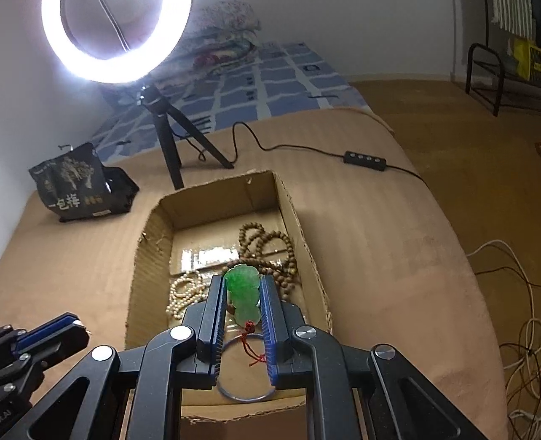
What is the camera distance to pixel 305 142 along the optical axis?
463mm

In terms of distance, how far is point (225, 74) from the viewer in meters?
0.953

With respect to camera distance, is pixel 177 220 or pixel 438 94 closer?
pixel 177 220

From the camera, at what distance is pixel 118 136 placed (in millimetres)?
738

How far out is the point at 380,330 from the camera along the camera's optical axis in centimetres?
22.5

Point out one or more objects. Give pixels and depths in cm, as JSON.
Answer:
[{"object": "green pendant", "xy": [243, 293], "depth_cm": 11.7}, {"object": "box", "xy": [147, 256], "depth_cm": 27.6}]

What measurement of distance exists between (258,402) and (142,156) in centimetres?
57.0

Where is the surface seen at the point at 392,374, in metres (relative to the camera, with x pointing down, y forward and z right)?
(0.043, 0.058, 0.036)

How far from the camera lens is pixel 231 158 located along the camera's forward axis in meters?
0.471

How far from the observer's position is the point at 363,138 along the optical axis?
448mm

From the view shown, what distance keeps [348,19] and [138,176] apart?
1.492 m

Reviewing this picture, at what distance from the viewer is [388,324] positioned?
0.227 m

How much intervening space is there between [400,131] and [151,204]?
1068mm

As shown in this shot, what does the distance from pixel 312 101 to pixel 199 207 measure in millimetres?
442

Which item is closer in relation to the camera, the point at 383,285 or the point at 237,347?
the point at 237,347

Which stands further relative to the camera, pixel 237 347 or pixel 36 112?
pixel 36 112

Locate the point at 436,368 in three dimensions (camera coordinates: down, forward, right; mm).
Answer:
(142, 183, 167)

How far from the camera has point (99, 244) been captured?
0.377 meters
